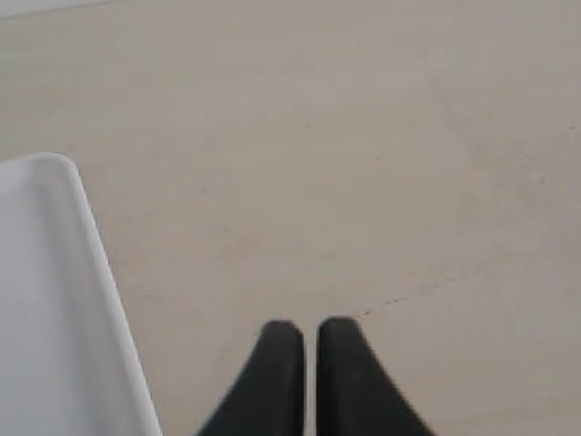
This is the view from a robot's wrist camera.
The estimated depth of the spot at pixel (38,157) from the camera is 18.7 inches.
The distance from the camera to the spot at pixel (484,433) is 11.6 inches.
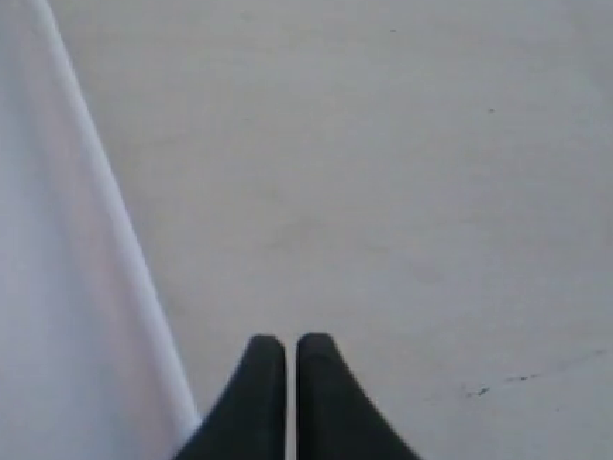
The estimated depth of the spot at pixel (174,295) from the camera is 9.3 inches.
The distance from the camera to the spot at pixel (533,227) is 10.3 inches.
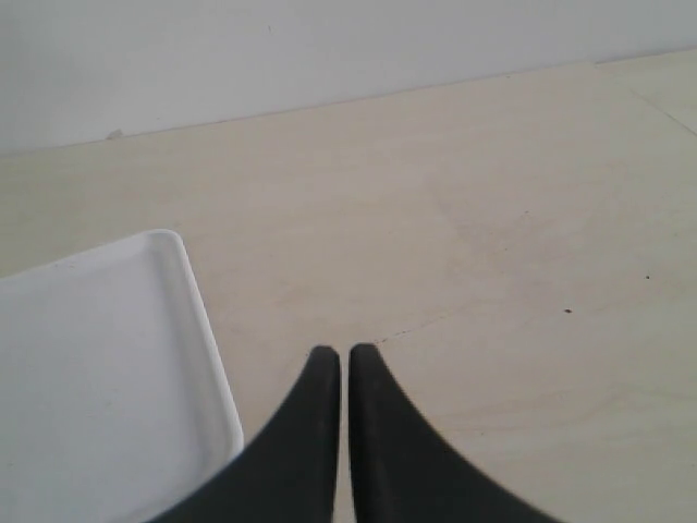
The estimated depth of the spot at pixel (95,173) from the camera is 23.2 inches.
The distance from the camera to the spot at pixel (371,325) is 14.1 inches.
